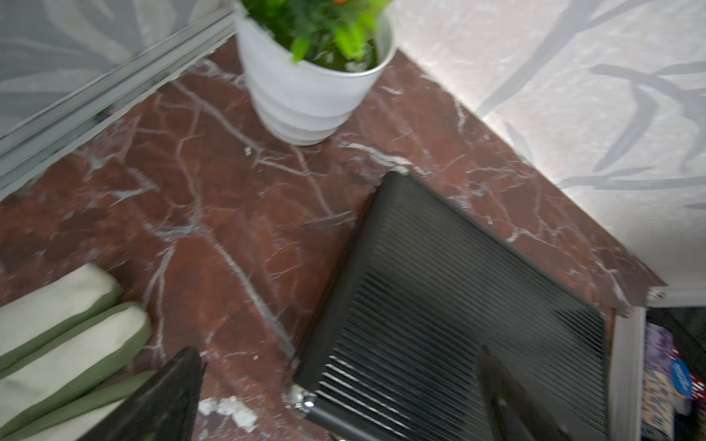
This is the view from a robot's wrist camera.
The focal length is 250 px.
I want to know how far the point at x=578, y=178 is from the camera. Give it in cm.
45.1
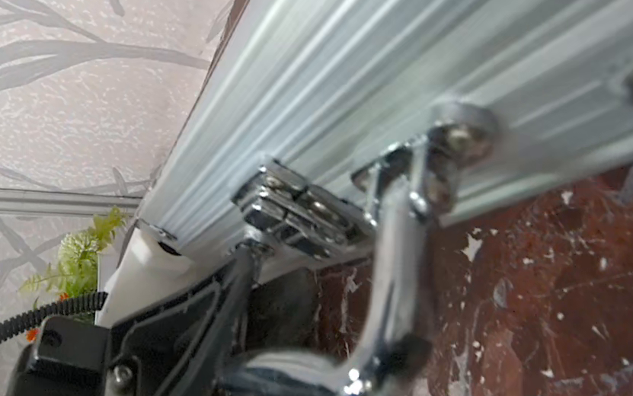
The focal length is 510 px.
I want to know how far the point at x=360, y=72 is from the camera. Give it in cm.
8.3
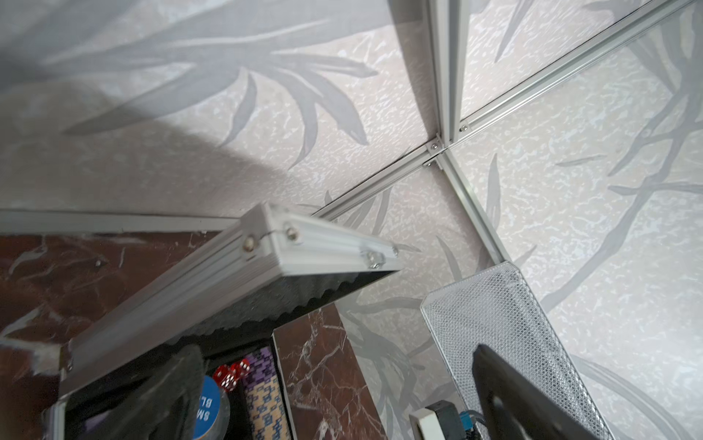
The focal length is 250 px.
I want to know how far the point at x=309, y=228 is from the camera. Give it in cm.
12.9
